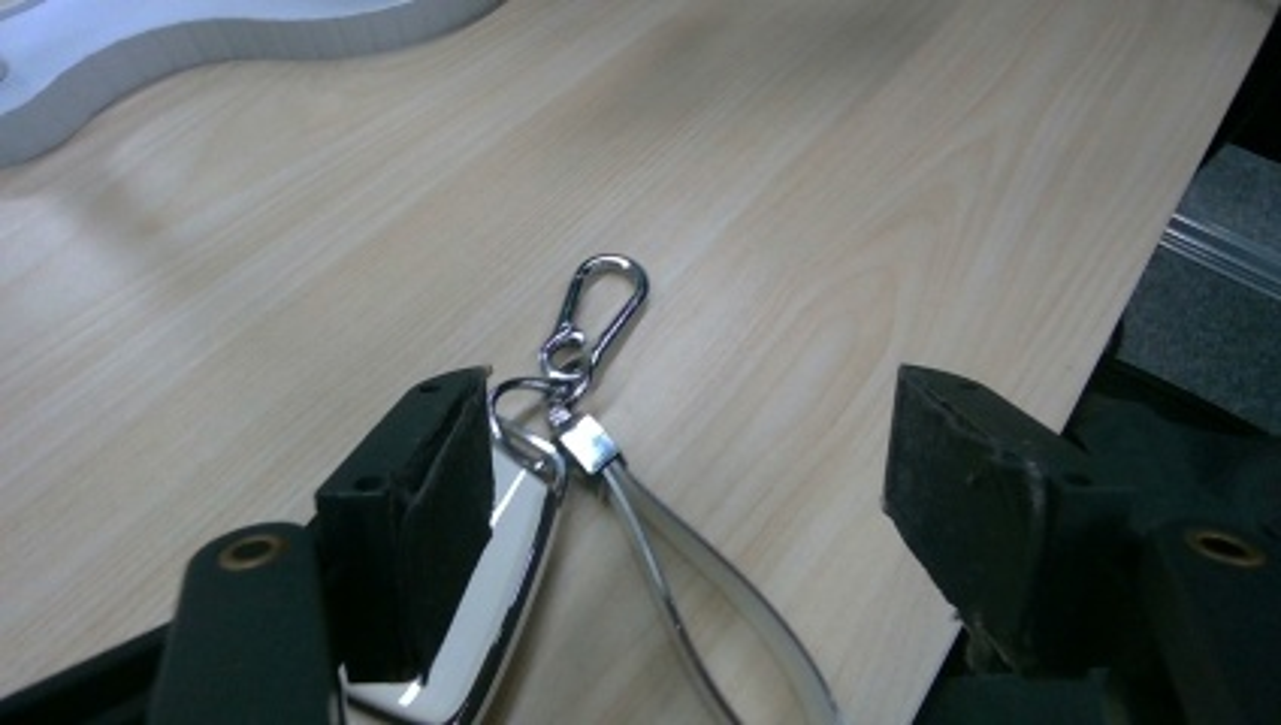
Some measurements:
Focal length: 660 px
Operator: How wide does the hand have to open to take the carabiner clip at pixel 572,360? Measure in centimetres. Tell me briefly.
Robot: The real-world width of the carabiner clip at pixel 572,360 is close to 1.7 cm.
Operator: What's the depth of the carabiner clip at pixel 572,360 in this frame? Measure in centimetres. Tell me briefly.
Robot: Along the camera's viewing axis, the carabiner clip at pixel 572,360 is 17.5 cm out.
